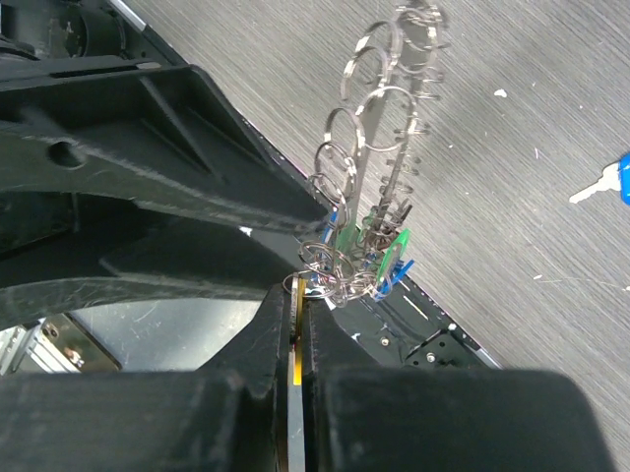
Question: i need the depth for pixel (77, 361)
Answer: 67.1 centimetres.

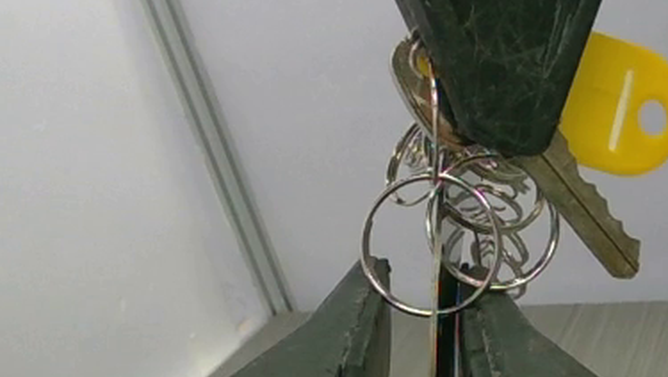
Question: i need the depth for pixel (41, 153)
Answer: 81.4 centimetres.

